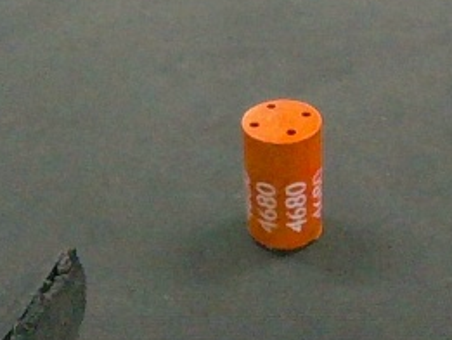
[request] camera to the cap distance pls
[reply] Around 37.6 centimeters.
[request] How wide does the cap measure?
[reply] Around 4.4 centimeters.
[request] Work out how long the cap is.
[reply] Around 8.7 centimeters.
